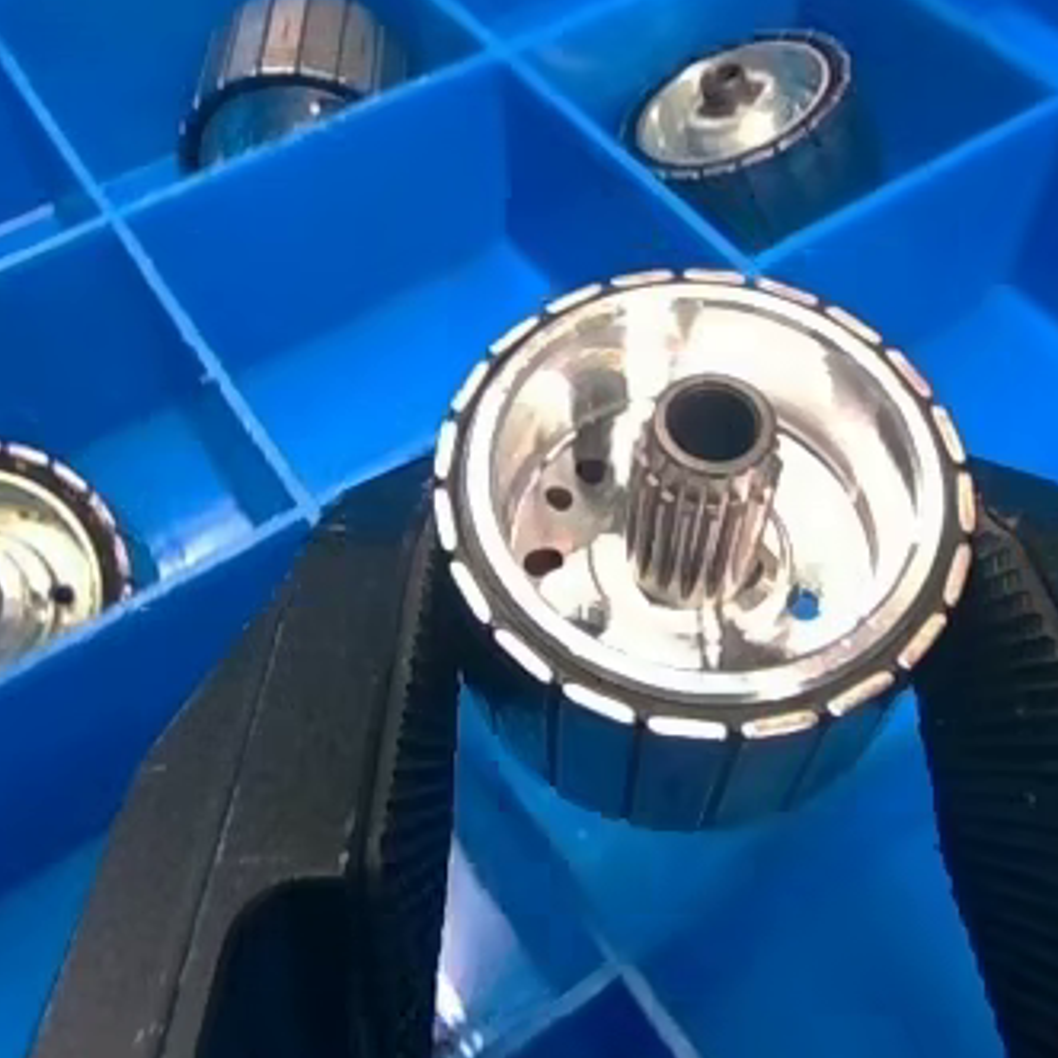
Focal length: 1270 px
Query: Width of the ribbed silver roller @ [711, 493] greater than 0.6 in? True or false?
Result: true
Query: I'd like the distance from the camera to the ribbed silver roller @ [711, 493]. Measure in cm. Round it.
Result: 8
